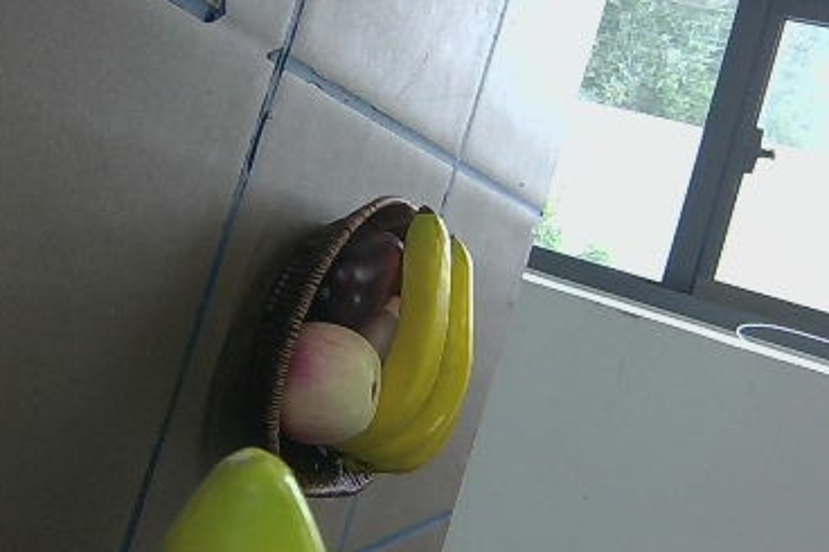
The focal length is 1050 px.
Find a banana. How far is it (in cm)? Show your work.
Position in the image: (415, 359)
Edges: (376, 452), (445, 228)
Size in the image = √((445 − 376)² + (452 − 228)²) = 234 px
Real size ≈ 16.6 cm
Distance from the camera = focal length × real size ÷ size in the image = 1050 × 16.6 ÷ 234 = 74.5 cm
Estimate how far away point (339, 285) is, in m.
0.691
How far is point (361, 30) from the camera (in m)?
0.733
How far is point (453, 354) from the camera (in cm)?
74.8
